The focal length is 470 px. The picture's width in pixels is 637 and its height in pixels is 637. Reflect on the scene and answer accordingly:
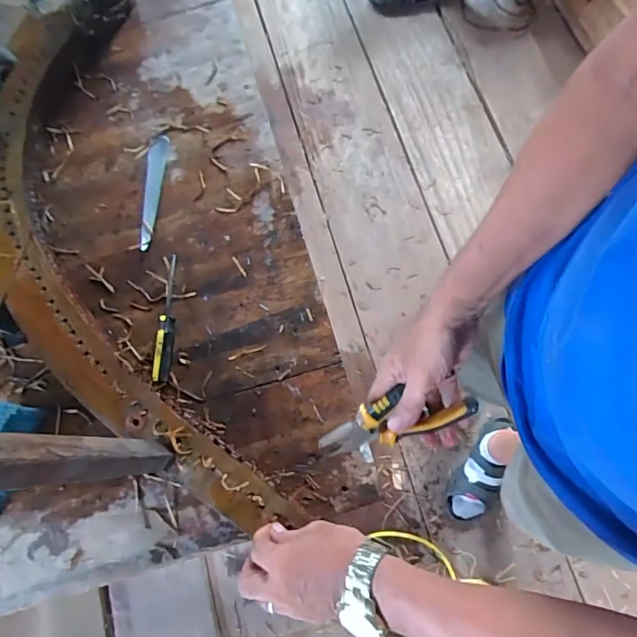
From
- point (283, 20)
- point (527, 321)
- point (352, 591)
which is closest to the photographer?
point (352, 591)

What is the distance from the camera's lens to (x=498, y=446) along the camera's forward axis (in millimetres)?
1103

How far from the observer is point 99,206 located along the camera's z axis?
66.5cm

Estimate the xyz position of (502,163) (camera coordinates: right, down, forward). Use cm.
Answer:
(56.0, -47.1, 141.7)

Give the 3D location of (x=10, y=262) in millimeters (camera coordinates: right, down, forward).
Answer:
(-399, -72, 602)

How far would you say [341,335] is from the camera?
1.317 metres

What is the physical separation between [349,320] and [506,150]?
71.6cm

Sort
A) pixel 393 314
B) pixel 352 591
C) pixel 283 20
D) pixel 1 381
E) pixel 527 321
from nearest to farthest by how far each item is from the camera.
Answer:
pixel 352 591, pixel 527 321, pixel 1 381, pixel 393 314, pixel 283 20

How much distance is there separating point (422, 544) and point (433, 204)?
36.84 inches

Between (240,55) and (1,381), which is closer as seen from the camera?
(1,381)

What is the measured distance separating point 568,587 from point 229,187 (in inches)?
45.89

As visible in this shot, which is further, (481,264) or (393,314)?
(393,314)

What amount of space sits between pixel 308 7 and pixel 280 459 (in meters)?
1.591

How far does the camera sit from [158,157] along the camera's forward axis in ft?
2.214

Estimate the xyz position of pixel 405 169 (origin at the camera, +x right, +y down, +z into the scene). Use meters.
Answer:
(0.267, -0.455, 1.420)

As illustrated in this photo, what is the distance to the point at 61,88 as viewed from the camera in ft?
2.347

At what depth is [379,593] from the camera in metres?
0.369

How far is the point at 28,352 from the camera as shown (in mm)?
615

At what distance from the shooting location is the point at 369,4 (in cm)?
159.7

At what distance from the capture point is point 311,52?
156.3cm

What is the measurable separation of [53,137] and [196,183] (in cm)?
24.3

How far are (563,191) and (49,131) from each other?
0.706m
